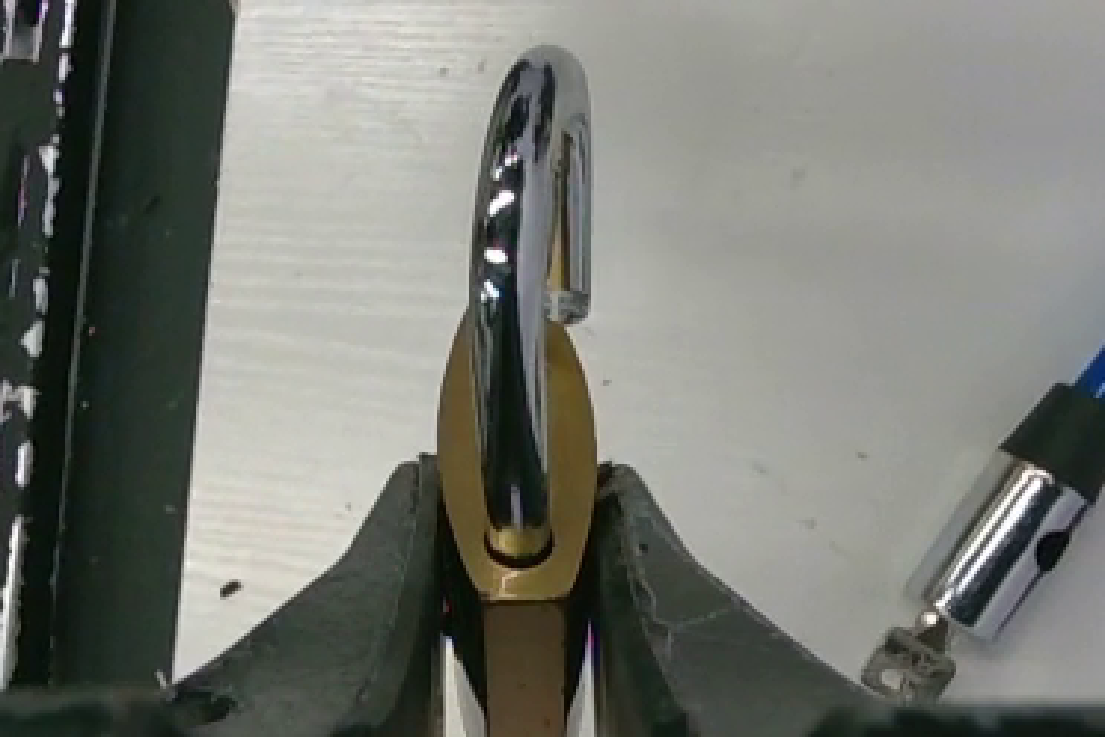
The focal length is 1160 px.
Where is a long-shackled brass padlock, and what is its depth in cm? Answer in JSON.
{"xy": [518, 462], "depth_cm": 10.8}
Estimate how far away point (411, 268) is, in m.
0.30
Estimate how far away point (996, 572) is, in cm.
25.7
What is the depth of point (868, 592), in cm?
28.2
